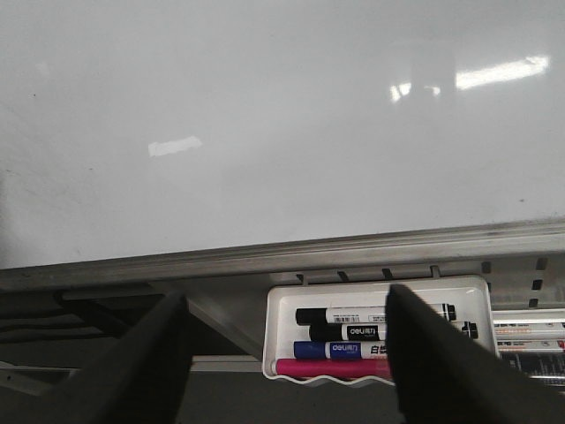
Tell me the distance from the camera to the point at (88, 162). Measure in inches. Round it.
=> The camera is 12 in from the point at (88, 162).
does the point at (223, 261) sit further than 5 in away from the lens
=> Yes.
Tell me which of the point at (92, 41) and the point at (35, 400) sits nearer to the lens.
=> The point at (35, 400) is closest.
